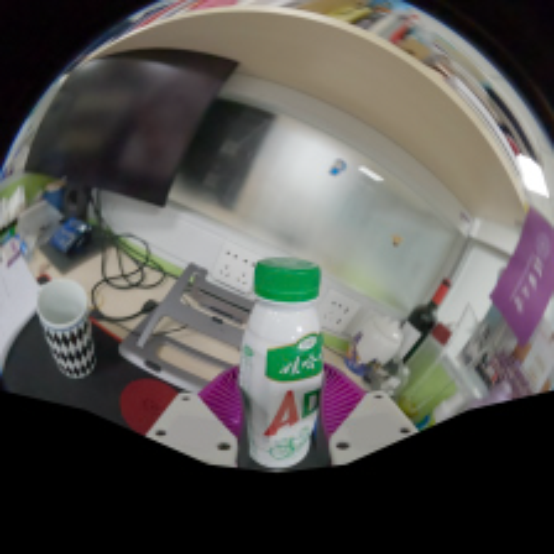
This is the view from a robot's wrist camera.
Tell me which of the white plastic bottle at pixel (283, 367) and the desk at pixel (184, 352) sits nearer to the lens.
Going with the white plastic bottle.
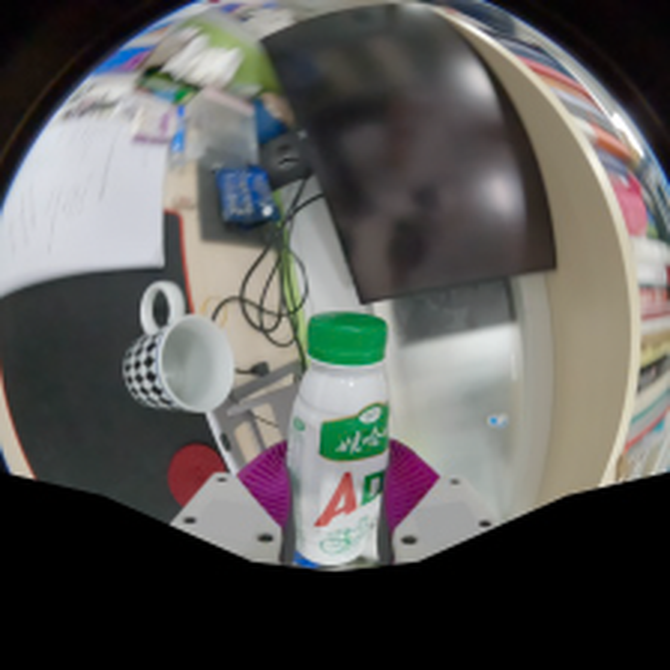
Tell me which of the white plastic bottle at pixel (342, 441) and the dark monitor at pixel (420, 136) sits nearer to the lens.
Going with the white plastic bottle.
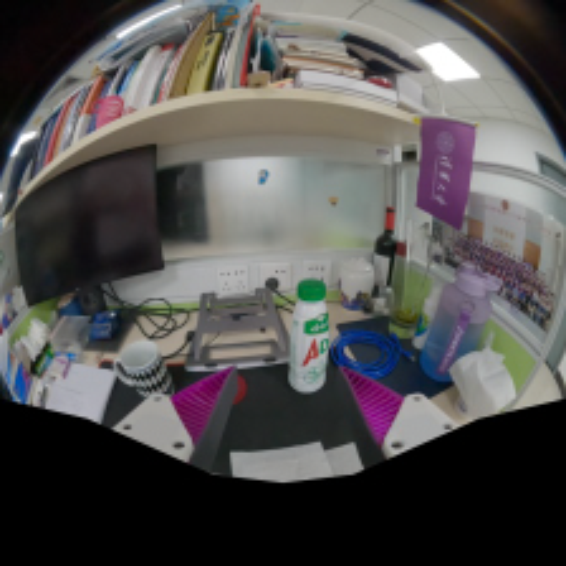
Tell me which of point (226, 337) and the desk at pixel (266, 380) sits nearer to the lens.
Going with the desk at pixel (266, 380).
